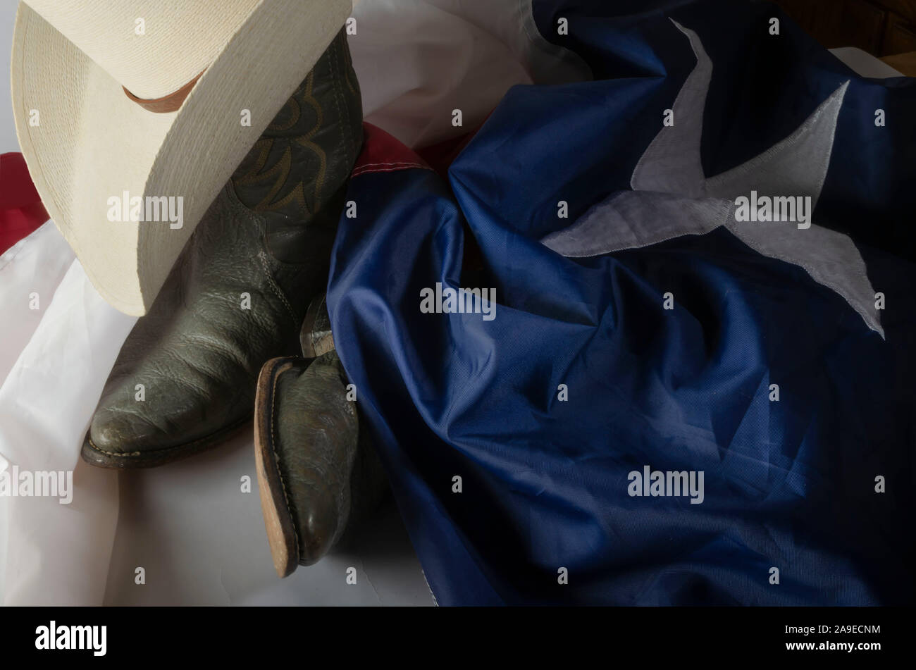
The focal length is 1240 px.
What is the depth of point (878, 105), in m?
0.960
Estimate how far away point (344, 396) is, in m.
0.865
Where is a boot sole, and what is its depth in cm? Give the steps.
Position in the image: (271, 471)
Edges: (265, 363), (282, 575)
Size in the image = √((282 - 265)² + (575 - 363)²) = 213 px
Actual size ≈ 13.6 cm
Depth = focal length × actual size / size in the image = 1240 × 13.6 / 213 = 79.2 cm
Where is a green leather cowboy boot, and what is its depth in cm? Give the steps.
Position in the image: (237, 284)
Edges: (134, 464), (354, 72)
Size in the image = √((354 - 134)² + (464 - 72)²) = 450 px
Actual size ≈ 34.2 cm
Depth = focal length × actual size / size in the image = 1240 × 34.2 / 450 = 94.2 cm
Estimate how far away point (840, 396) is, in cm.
80.2
